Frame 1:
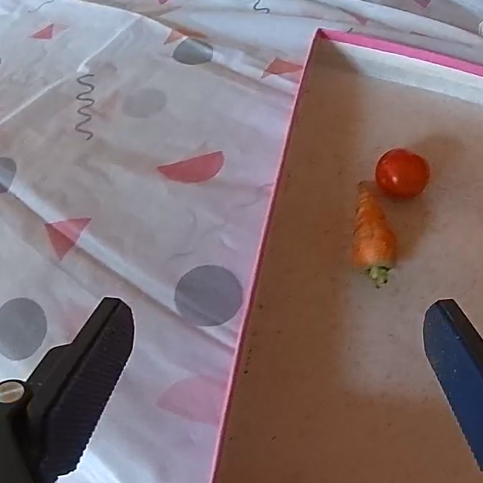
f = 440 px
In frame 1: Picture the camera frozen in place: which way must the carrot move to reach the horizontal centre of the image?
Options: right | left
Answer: left
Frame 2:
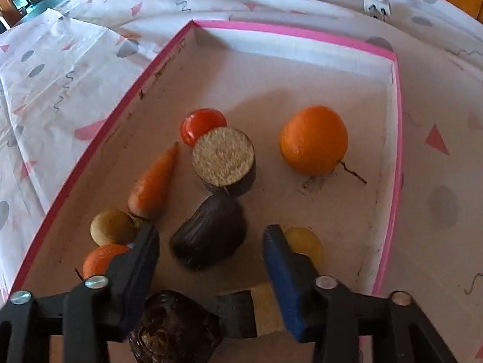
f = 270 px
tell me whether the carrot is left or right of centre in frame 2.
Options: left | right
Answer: left
